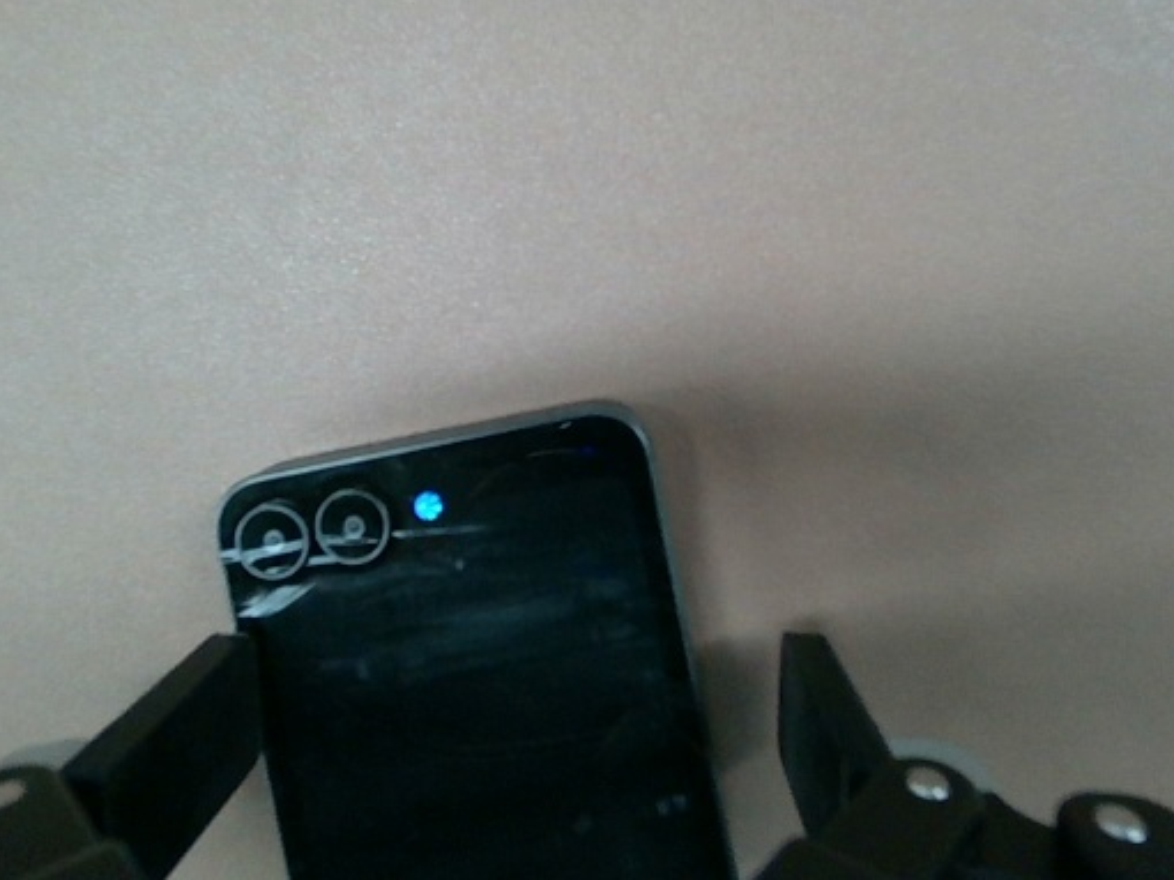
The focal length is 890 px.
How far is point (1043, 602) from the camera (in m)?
0.153
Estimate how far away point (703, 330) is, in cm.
15.5
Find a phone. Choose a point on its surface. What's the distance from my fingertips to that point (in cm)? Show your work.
Where the fingertips would meet: at (527, 655), depth ~ 16.4 cm
Phone: at (454, 597), depth ~ 14.3 cm
Forward = object depth - fingertip depth = 14.3 - 16.4 = -2.1 cm
Right of the fingertips ~ -1.0 cm
Down from the fingertips ~ -1.7 cm
Distance = sqrt(forward**2 + right**2 + down**2) = sqrt((-2.1)**2 + (-1.0)**2 + (-1.7)**2) = 2.9 cm
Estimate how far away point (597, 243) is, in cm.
15.5
